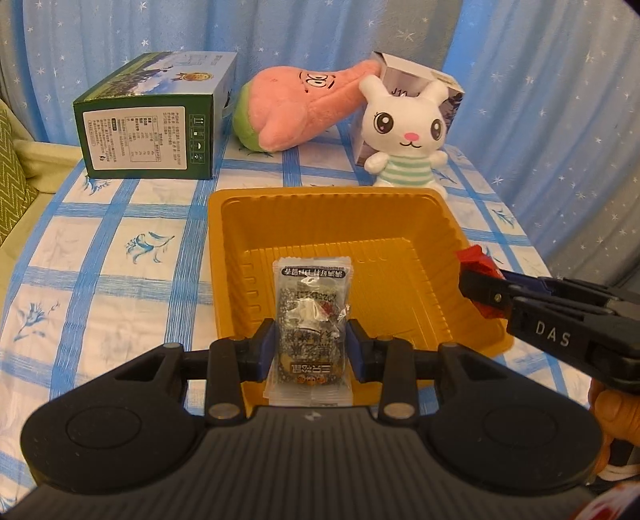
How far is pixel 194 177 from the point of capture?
378mm

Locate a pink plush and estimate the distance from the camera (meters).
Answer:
(304,108), 0.393 meters

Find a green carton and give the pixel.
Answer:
[152, 120]

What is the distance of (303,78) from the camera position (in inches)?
15.95

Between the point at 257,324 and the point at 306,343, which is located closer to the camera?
the point at 306,343

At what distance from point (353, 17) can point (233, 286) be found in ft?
1.997

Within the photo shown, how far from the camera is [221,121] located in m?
0.389

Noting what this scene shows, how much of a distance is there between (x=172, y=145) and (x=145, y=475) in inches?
14.99

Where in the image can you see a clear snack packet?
(311,316)

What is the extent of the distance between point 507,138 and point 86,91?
123.1 centimetres

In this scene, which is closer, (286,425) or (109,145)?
(286,425)

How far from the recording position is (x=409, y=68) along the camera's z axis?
369mm

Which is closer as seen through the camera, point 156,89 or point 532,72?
point 156,89

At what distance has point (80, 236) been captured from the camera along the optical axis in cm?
28.3

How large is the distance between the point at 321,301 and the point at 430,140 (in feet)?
1.022

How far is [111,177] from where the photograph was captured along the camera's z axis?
350mm

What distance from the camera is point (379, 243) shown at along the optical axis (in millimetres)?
363

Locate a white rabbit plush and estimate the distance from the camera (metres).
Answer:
[408,136], 0.357 metres

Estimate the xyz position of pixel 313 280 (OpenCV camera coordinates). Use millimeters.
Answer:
(1, 14, 156)

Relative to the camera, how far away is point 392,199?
0.330m

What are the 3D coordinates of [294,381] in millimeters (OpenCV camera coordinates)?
(-9, 65, 142)

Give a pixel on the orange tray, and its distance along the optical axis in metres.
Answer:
(434, 224), 0.341 metres
